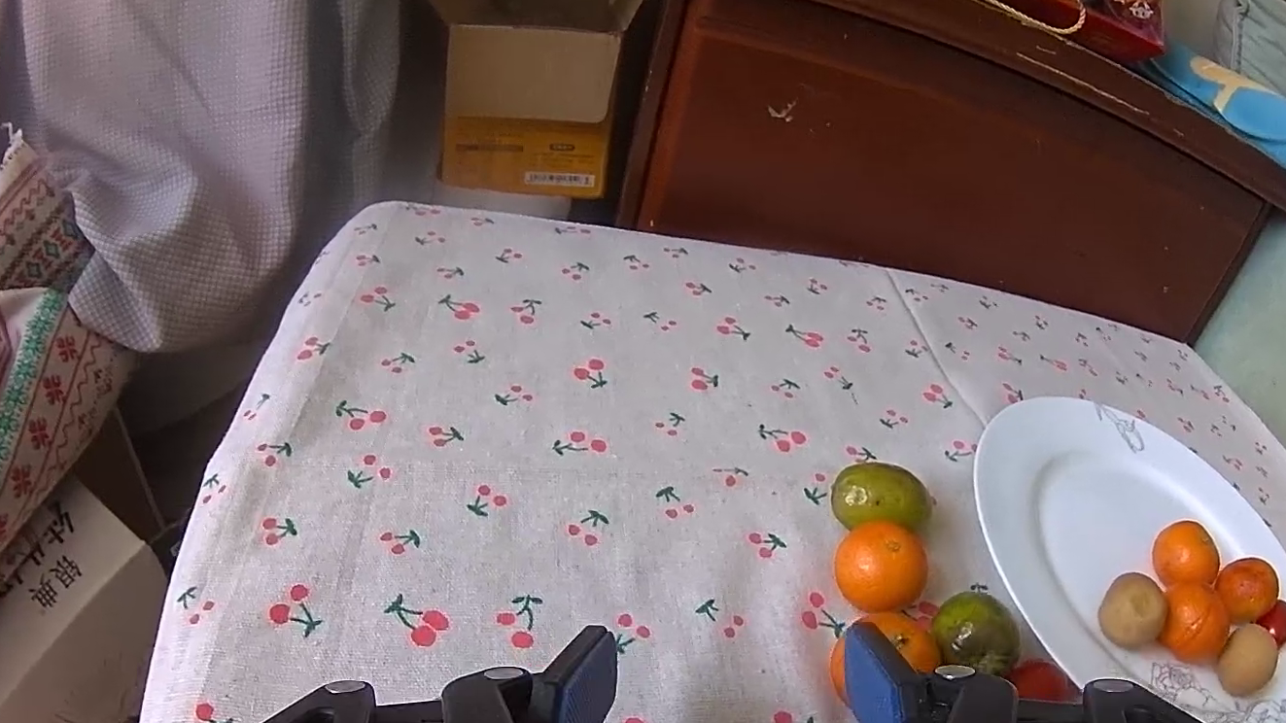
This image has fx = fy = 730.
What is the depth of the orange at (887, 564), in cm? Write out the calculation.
True span ~ 2.9 cm
Endpoints: (834, 571), (927, 560)
Span in pixels = sqrt((927 - 834)**2 + (571 - 560)**2) = 94 px
Distance from the camera = focal length * true span / span in pixels = 730 * 2.9 / 94 = 22.5 cm
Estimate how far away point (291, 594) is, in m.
0.173
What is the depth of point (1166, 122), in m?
0.357
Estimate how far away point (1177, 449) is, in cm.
33.6
